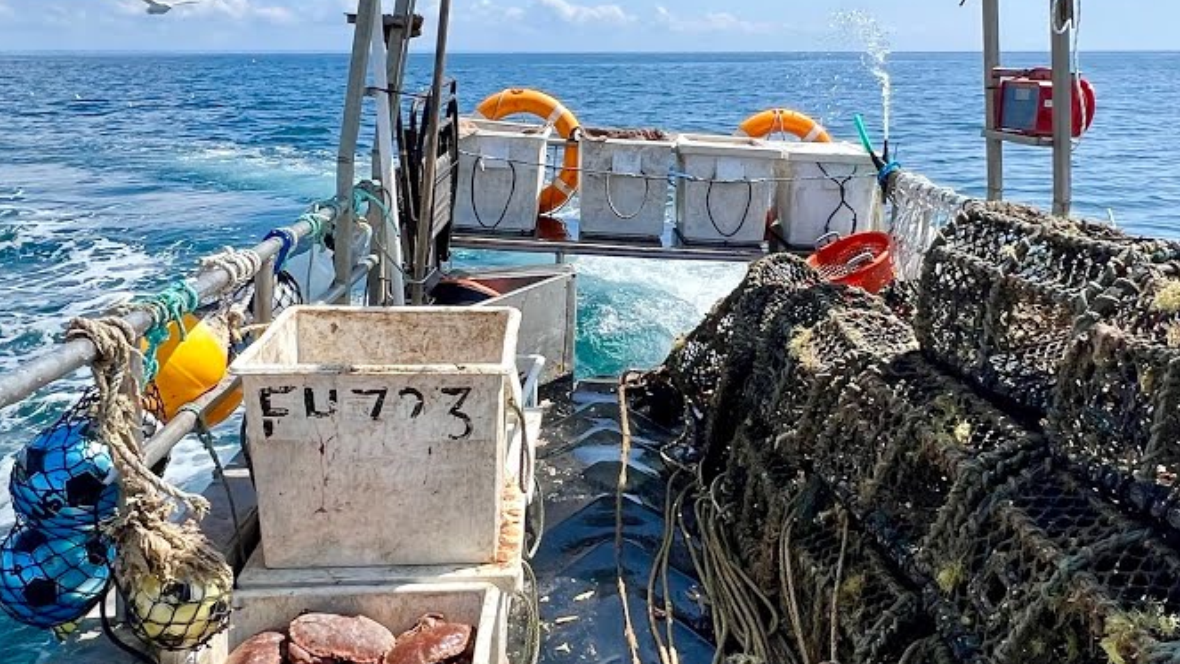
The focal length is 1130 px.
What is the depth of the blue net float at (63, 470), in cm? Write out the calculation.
Opposite edges: (70, 408), (69, 534)
Physical span ≈ 31.0 cm
Apparent span = sqrt((70 - 69)^2 + (534 - 408)^2) = 126 px
Distance = focal length * physical span / apparent span = 1130 * 31.0 / 126 = 278.0 cm
